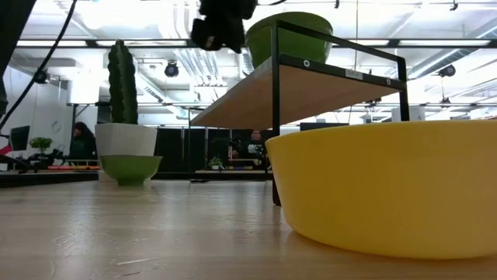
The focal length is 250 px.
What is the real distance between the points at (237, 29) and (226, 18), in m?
0.023
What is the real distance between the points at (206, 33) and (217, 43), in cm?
7.0
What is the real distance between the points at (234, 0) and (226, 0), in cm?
1.5
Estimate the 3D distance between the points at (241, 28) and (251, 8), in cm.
9.7
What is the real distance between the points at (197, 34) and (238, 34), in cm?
10.0
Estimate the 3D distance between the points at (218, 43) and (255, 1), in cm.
10.5
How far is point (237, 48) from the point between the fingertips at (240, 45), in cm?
0.8
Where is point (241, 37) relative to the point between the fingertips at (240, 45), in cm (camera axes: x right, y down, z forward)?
0.3, -0.9, -1.0
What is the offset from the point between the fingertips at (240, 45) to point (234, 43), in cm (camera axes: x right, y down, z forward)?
-0.9, -0.7, 0.8
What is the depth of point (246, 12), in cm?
48.7
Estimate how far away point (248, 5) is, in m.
0.472
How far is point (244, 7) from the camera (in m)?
0.475
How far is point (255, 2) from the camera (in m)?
0.469
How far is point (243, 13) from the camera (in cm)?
48.7
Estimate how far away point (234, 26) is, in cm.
40.6
